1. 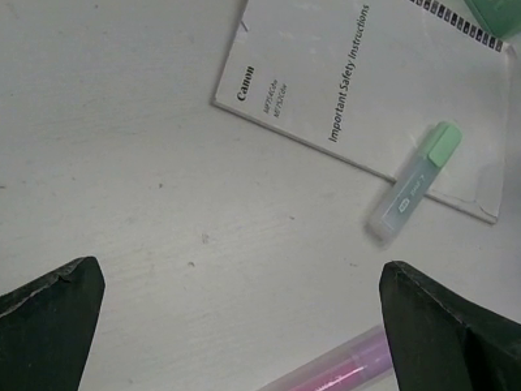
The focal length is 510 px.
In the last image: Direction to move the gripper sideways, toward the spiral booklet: right.
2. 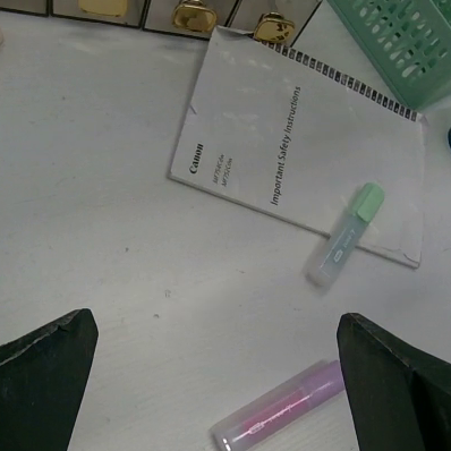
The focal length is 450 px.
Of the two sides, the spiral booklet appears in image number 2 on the right.
